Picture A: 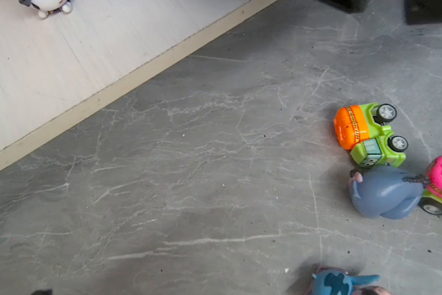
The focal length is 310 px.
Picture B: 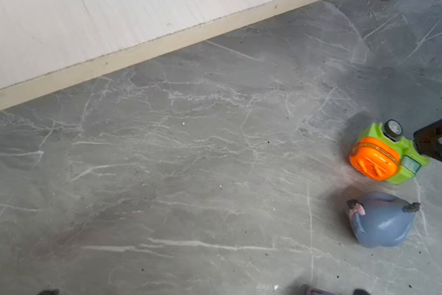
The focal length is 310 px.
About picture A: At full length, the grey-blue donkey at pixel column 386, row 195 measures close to 4.7 centimeters.
